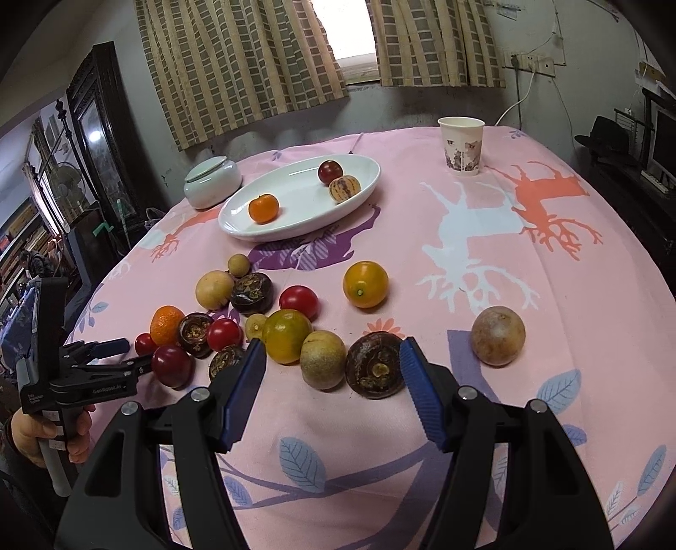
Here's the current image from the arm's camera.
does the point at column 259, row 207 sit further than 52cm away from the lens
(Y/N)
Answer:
N
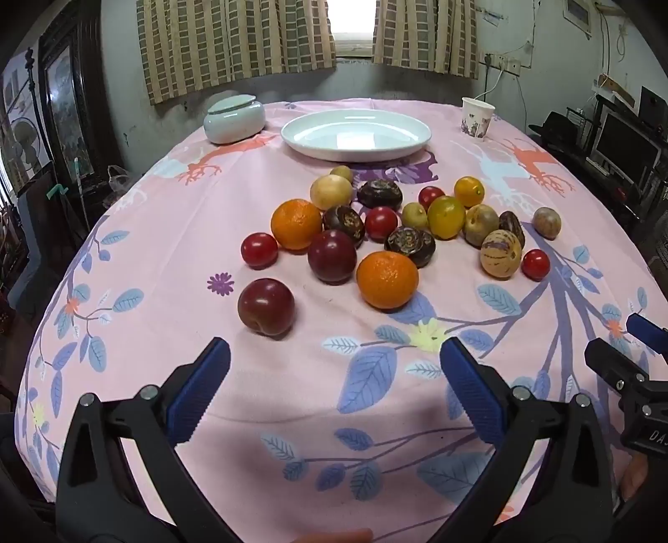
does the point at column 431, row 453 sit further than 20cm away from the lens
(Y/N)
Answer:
N
